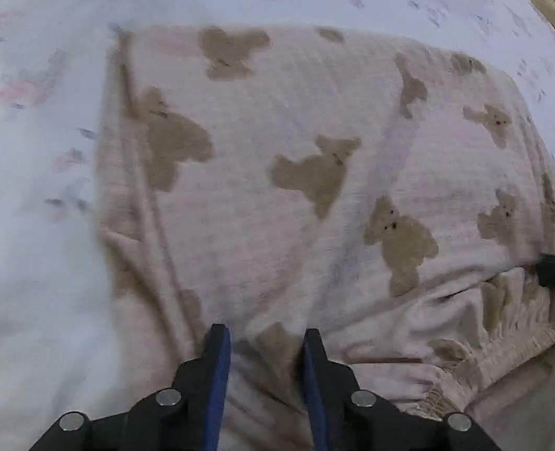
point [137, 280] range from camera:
4.9in
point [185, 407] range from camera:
2.9in
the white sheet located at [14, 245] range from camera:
4.5in
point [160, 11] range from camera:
6.8in
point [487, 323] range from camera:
6.0in
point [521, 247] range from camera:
6.9in
